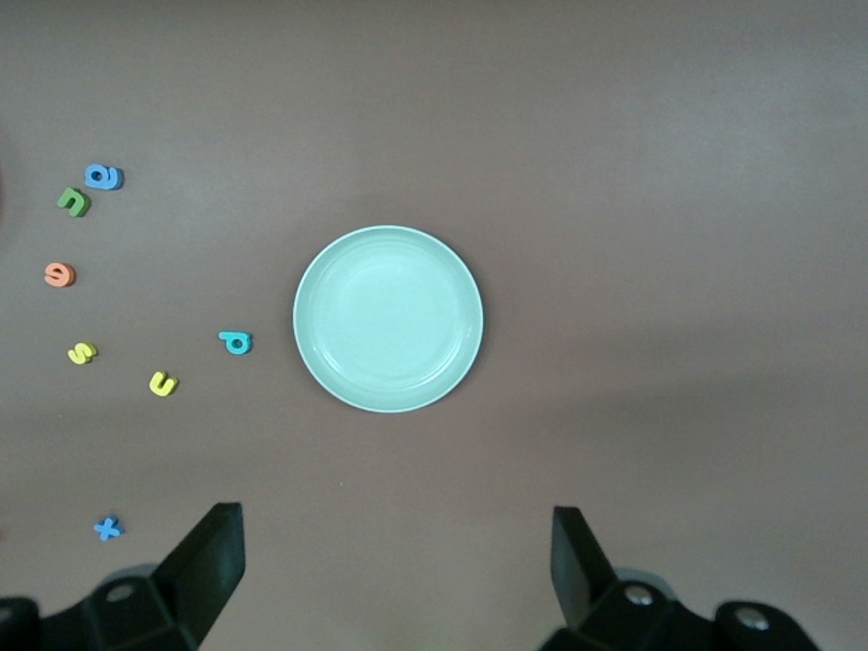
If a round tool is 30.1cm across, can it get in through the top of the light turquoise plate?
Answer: no
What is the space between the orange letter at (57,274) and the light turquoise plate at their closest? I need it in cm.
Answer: around 24.3cm
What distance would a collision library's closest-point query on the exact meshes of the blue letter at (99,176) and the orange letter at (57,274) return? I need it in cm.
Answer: around 8.8cm
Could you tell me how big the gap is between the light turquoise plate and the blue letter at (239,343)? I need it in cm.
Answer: around 5.6cm
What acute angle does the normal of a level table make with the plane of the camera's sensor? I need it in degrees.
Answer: around 81 deg
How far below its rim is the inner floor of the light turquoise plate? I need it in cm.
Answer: around 1.9cm
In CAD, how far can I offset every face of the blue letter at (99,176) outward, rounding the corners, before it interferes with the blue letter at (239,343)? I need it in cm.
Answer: around 18.2cm
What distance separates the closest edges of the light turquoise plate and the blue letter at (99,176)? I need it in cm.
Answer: around 21.2cm
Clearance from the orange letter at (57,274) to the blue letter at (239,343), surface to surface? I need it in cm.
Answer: around 16.3cm
